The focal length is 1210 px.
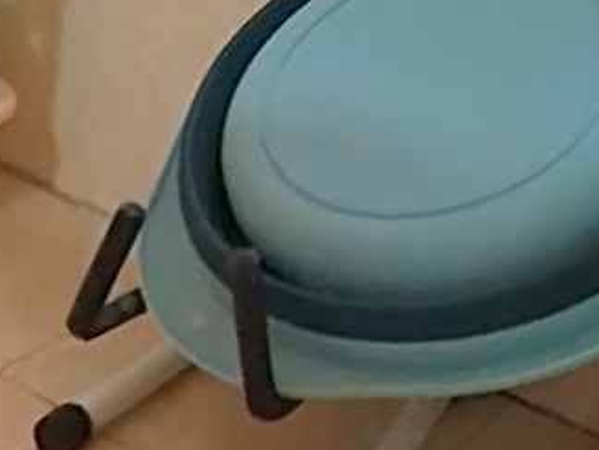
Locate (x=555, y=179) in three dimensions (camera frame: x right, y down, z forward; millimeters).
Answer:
(149, -27, 724)

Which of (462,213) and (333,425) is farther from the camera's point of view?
(333,425)

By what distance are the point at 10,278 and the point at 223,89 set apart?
1.079 feet

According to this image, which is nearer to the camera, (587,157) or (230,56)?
(587,157)

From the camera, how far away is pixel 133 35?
1.093 meters

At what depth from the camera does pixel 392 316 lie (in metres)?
0.686

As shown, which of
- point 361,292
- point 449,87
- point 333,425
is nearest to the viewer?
point 361,292

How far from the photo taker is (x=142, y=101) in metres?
1.105

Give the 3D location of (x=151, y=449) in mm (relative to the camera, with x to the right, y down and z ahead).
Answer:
(-102, 155, 827)

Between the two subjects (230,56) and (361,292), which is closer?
(361,292)

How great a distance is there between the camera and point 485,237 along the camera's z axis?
0.719 metres

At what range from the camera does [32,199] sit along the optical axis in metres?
1.167

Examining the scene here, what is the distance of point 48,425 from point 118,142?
39.8 cm

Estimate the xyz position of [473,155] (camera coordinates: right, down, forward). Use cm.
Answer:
(10.5, -4.3, 75.0)

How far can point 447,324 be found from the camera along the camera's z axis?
26.84 inches

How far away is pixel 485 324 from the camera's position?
68.1cm

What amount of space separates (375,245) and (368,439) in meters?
0.174

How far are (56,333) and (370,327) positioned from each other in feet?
1.220

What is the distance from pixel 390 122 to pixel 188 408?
26.2 cm

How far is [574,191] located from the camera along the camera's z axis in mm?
714

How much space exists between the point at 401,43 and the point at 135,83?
15.00 inches

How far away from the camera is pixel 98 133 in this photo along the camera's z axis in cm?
113.4

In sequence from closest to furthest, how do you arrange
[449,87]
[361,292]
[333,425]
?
[361,292], [449,87], [333,425]
